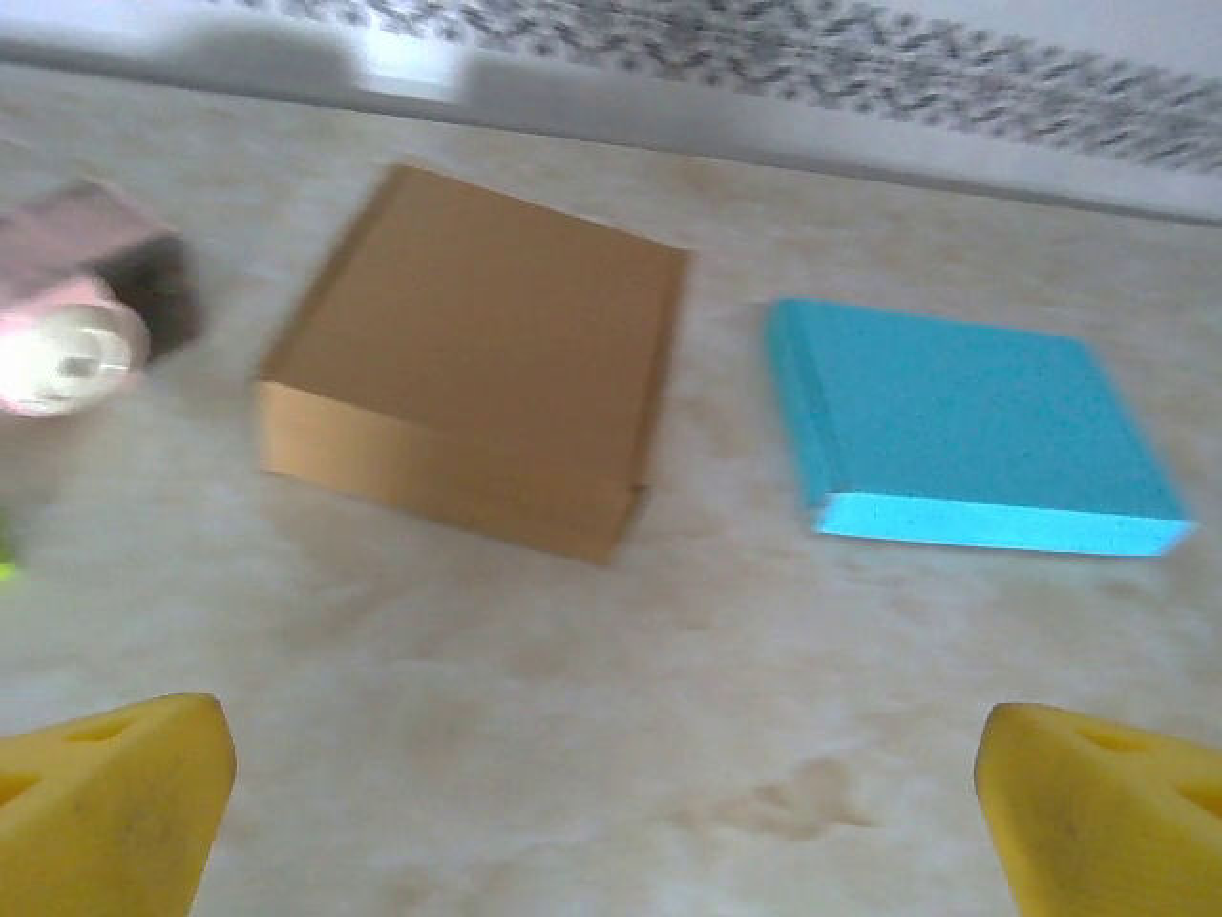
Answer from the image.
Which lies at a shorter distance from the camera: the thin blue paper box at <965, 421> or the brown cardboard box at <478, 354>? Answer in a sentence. Between the brown cardboard box at <478, 354> and the thin blue paper box at <965, 421>, the nearer to the camera turns out to be the brown cardboard box.
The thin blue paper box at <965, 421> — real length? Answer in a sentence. Based on the photo, the length of the thin blue paper box at <965, 421> is estimated at 20 cm.
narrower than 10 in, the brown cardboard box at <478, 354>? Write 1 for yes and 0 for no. 1
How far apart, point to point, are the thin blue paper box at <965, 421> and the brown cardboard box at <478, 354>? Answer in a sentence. The estimated distance from the brown cardboard box at <478, 354> to the thin blue paper box at <965, 421> is 24 cm.
